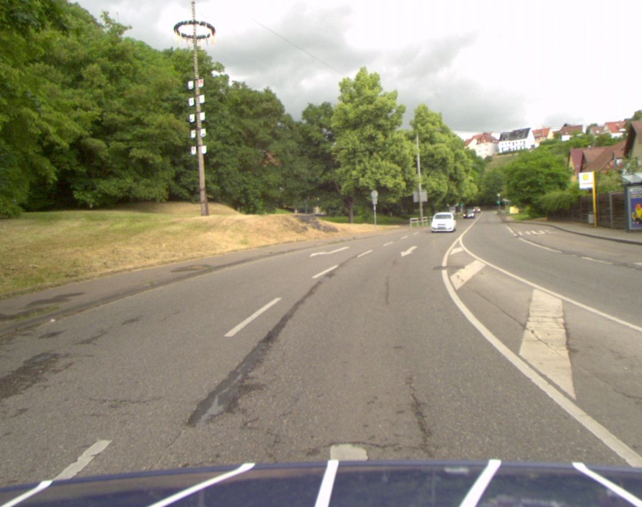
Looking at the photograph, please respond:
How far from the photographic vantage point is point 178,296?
10697 mm

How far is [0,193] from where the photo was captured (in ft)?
28.8

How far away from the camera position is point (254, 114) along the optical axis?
5912cm

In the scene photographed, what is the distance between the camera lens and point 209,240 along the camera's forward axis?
22093 mm

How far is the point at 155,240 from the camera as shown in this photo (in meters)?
20.3

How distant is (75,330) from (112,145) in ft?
105

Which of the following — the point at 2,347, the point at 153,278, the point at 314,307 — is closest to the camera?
the point at 2,347

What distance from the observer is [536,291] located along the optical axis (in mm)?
9677

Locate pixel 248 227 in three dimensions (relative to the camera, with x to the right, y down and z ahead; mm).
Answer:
(-3955, -1451, 26501)

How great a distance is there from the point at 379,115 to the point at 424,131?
55.9ft

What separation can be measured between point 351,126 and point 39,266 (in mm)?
36337

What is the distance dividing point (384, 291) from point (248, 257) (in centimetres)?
874

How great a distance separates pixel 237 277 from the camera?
44.1ft

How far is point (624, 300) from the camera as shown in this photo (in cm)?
856

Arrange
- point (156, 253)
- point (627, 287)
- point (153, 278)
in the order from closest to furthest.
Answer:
point (627, 287), point (153, 278), point (156, 253)

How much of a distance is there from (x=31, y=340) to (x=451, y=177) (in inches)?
2603

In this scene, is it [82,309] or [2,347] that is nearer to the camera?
[2,347]

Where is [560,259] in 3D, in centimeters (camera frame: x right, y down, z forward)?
(782, 18, 1545)

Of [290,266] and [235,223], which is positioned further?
[235,223]

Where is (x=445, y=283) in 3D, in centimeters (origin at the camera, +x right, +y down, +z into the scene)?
(287, 69, 1101)

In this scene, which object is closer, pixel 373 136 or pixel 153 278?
pixel 153 278

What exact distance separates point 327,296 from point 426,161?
2033 inches

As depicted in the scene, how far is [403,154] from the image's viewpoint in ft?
140
